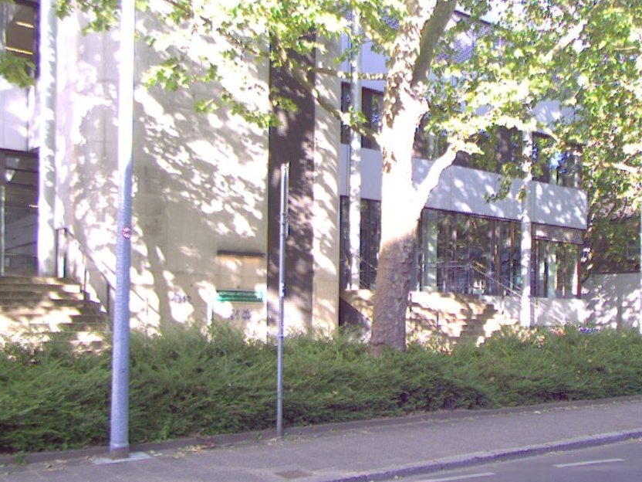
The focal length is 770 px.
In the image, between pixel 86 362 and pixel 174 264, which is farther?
pixel 174 264

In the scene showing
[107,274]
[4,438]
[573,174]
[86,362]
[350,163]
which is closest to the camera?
[4,438]

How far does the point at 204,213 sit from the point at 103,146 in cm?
252

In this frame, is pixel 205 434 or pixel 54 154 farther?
pixel 54 154

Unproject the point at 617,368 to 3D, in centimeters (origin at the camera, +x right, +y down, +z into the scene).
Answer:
(556, 228, 1379)

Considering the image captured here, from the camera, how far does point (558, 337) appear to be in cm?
1510

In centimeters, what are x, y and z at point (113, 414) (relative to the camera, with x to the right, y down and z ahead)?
(-216, 175, 811)

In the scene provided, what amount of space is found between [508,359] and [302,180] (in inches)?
329

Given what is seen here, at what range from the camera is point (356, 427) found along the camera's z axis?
32.4ft

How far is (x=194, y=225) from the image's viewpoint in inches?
698

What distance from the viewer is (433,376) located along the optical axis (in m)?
11.0

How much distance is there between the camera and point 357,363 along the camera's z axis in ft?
35.7

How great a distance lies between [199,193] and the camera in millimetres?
17881

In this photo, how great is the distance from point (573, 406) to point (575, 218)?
74.3 feet

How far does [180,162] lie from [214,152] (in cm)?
89

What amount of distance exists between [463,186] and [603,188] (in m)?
11.2

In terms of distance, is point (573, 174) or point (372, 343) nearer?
point (372, 343)

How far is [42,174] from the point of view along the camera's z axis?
55.6 feet

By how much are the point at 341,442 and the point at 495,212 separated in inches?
908

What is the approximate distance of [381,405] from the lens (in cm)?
1044

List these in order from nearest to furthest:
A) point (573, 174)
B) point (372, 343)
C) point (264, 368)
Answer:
point (264, 368) < point (372, 343) < point (573, 174)

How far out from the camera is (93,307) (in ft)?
51.8

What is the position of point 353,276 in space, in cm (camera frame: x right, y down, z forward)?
(94, 95, 2148)
